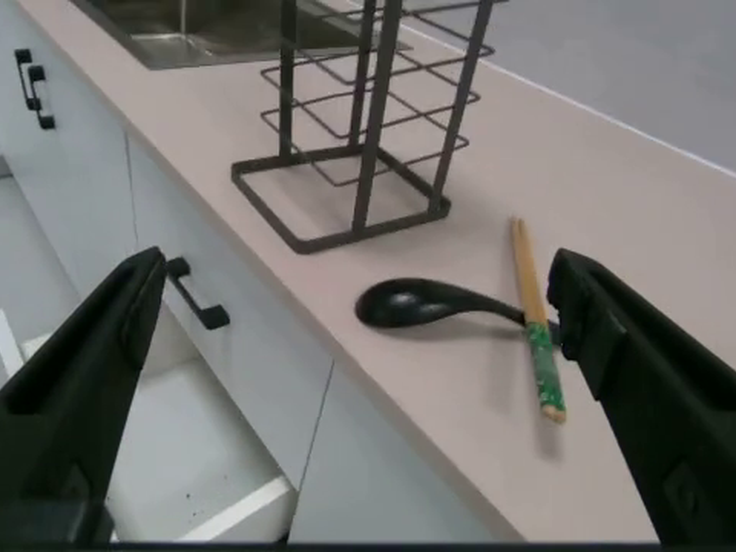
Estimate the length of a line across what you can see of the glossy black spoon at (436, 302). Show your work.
Physical span ≈ 8.8 cm
Opposite edges: (358, 302), (503, 302)
Span in the image = 503 − 358 = 145 px
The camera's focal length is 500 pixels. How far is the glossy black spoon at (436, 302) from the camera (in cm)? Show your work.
Depth = focal length × physical span ÷ span in the image = 500 × 8.8 ÷ 145 = 30.3 cm
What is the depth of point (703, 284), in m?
0.40
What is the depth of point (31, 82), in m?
0.80
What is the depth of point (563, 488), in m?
0.24
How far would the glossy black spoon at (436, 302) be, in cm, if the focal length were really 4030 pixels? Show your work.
Depth = focal length × physical span ÷ span in the image = 4030 × 8.8 ÷ 145 = 244.6 cm
